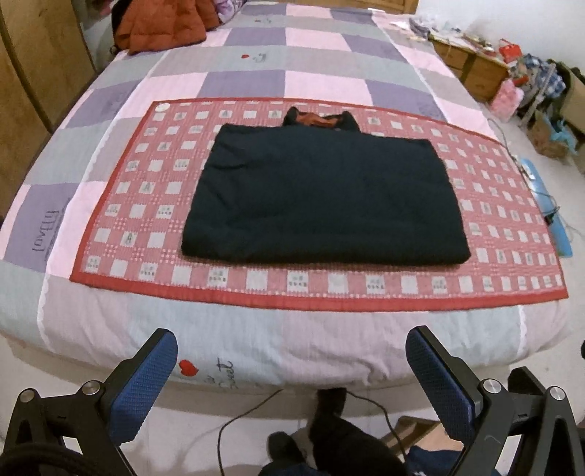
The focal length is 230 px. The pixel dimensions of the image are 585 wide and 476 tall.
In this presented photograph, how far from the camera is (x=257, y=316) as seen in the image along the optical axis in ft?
1.426

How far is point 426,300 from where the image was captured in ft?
1.497

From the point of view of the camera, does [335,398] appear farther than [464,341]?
Yes

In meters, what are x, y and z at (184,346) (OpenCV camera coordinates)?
(-0.207, 0.199, 0.395)

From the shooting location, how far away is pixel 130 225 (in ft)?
1.652

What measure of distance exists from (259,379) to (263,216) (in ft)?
1.092

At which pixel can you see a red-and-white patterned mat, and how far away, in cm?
(121,204), 52.4 cm

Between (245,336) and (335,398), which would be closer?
(245,336)

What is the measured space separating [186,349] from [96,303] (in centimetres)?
26.7

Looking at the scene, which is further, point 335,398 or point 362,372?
point 335,398

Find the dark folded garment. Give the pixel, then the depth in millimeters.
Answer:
(325, 201), 516 millimeters

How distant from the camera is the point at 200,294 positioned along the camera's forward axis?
44.5cm

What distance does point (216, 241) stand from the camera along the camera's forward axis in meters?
0.472

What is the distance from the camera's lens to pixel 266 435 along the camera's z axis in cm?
65.2

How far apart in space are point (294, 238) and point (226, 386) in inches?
13.20

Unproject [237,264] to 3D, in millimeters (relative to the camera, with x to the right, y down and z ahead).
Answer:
(-111, 43, 478)

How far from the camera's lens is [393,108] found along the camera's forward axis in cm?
71.5

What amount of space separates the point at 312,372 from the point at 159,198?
547 mm

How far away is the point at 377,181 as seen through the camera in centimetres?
54.1
